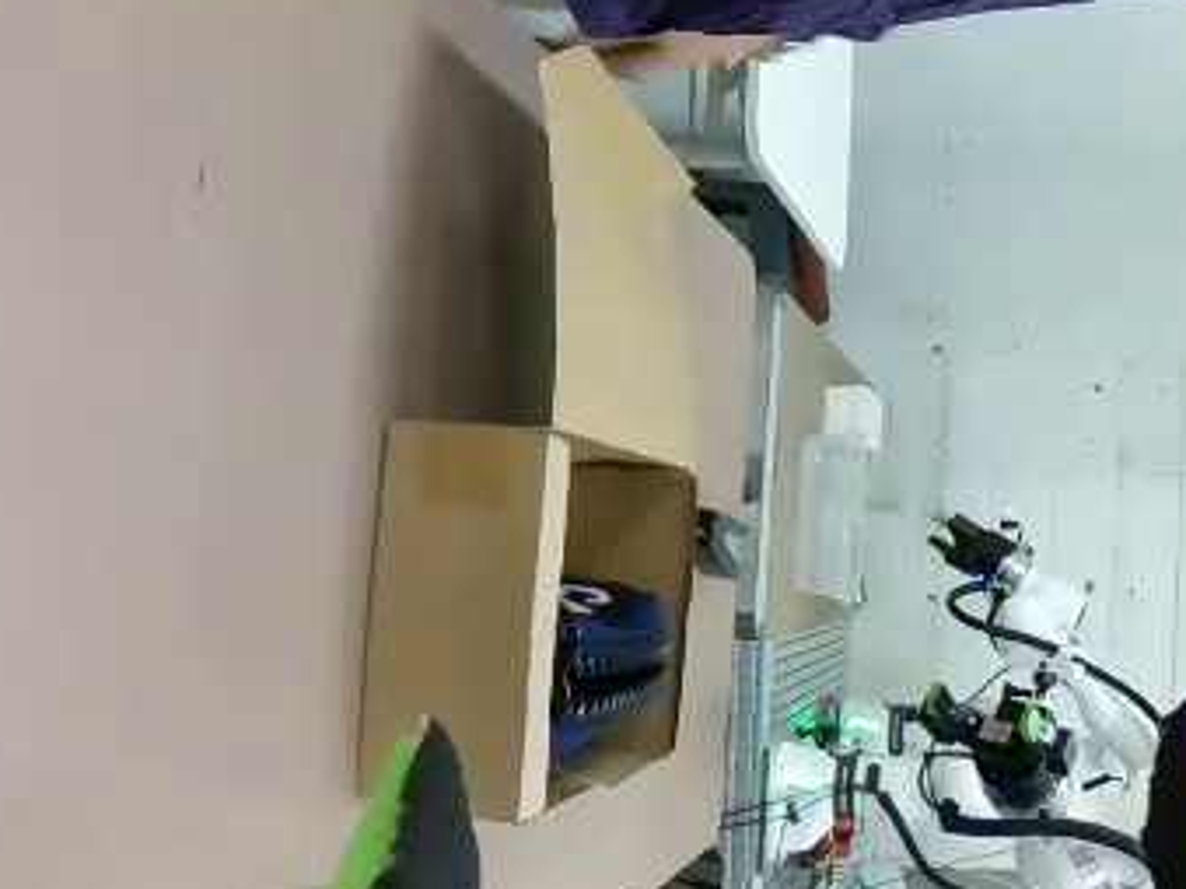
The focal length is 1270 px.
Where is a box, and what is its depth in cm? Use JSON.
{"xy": [495, 544], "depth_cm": 56.4}
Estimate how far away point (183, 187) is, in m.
0.434
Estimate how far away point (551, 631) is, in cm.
56.7
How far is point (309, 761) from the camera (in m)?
0.515
